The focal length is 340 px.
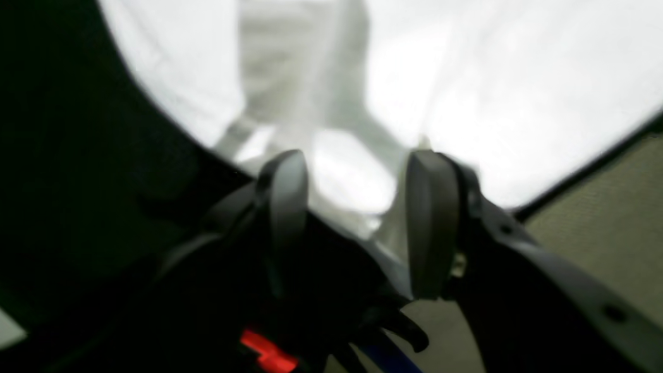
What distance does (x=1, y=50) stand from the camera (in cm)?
16.5

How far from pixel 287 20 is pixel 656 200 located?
3.275 feet

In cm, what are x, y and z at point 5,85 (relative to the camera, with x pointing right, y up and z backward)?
(-14.9, 4.6, -17.3)

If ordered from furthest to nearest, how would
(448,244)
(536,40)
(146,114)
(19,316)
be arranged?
1. (19,316)
2. (146,114)
3. (536,40)
4. (448,244)

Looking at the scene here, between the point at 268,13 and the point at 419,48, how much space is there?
57 millimetres

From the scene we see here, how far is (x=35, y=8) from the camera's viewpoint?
0.15m

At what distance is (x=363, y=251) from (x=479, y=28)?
0.11 m

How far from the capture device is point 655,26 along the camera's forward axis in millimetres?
98

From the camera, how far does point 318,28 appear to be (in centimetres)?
13.2

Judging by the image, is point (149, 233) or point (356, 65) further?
point (149, 233)

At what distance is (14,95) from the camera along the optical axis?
0.17 metres

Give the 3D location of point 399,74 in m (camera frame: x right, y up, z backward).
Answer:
(0.026, 0.042, -0.131)

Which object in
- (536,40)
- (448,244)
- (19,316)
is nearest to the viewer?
(448,244)

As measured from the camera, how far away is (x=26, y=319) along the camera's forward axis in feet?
0.79

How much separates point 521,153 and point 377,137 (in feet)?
0.18

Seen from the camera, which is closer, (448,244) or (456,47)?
(448,244)

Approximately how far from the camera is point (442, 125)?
132 millimetres

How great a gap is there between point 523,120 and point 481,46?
0.100 ft

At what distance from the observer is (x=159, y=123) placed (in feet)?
0.54

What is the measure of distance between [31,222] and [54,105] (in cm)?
8.1

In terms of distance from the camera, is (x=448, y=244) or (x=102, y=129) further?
(x=102, y=129)

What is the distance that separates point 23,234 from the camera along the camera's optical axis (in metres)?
0.21

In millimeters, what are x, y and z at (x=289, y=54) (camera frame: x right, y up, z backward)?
(-16, 51, -136)
